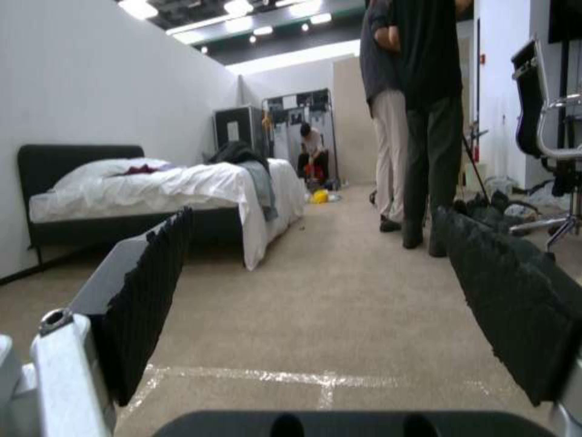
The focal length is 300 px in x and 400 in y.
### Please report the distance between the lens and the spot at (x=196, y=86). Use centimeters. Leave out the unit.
483.2

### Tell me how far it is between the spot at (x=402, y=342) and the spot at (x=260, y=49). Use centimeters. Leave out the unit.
773.1

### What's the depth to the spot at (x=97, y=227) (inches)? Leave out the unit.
89.3

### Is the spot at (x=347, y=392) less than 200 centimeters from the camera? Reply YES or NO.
YES

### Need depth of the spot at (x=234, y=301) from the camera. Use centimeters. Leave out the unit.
157.7

